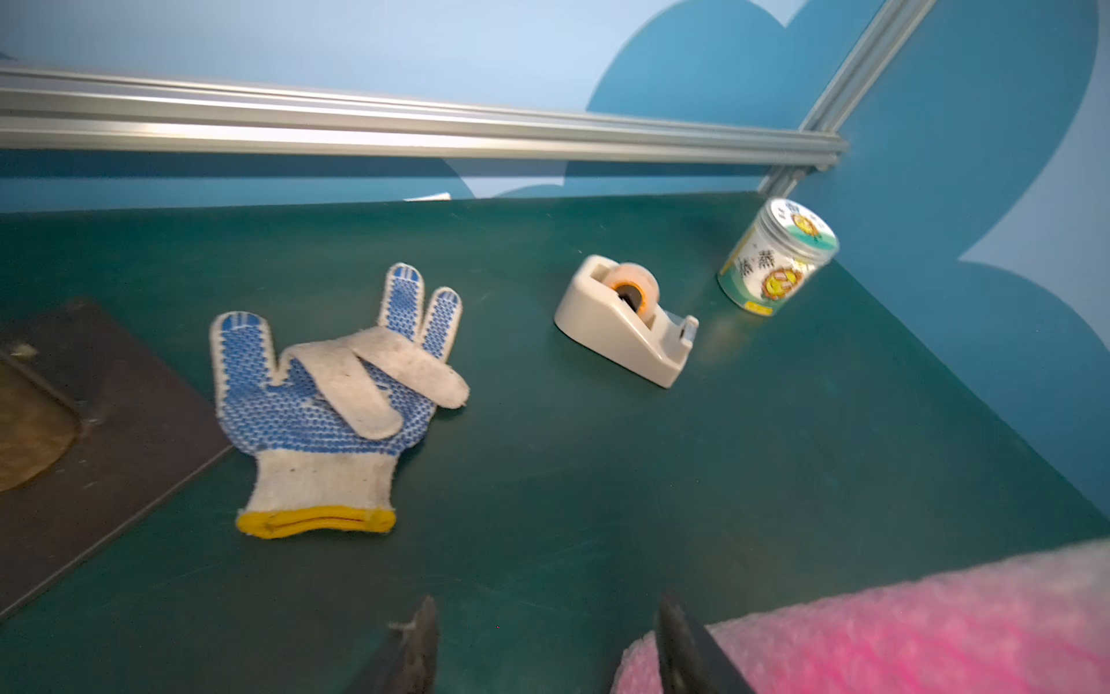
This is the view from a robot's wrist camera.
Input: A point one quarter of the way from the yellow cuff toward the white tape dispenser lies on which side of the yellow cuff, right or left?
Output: right
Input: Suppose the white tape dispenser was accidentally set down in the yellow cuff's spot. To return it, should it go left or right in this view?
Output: right
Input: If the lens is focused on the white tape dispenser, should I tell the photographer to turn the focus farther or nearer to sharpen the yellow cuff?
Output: nearer
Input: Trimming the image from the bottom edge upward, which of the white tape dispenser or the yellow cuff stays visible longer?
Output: the white tape dispenser
